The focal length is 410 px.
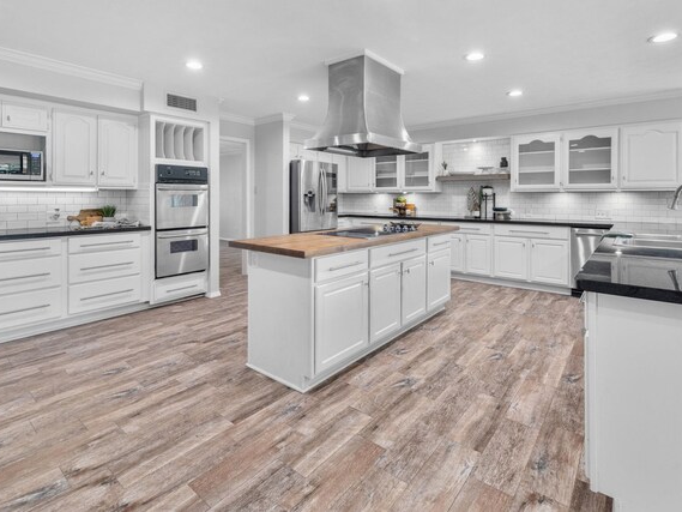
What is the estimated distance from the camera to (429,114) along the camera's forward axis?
602 centimetres

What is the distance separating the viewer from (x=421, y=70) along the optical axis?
3969 millimetres

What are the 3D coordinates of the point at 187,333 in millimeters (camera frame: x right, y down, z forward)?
(-1403, 711, 3684)

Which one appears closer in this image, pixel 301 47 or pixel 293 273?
pixel 293 273

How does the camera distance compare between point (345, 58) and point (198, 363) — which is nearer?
point (198, 363)

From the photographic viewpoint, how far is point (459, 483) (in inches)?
69.8

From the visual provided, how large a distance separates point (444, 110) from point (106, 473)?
5594 mm

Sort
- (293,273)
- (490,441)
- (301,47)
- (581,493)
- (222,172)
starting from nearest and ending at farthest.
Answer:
(581,493)
(490,441)
(293,273)
(301,47)
(222,172)

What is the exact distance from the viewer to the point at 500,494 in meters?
1.71

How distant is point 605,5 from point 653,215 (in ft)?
11.5

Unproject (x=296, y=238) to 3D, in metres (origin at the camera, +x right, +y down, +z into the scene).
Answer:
(-0.34, -0.14, 3.12)

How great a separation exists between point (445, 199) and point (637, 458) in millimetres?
5720

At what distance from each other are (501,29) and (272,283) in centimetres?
251

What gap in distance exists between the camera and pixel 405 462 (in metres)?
1.91

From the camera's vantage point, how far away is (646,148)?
16.2 feet

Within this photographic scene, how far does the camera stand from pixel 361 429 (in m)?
2.18

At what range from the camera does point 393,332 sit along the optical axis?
11.4 ft

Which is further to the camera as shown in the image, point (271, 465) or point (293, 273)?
point (293, 273)

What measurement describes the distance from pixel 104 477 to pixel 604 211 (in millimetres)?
6093

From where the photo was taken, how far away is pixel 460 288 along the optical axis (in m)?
5.65

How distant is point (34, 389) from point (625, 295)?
323 centimetres

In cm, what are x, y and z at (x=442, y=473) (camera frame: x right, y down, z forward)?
(45, 97, 184)

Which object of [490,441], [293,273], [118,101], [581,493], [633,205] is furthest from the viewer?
[633,205]
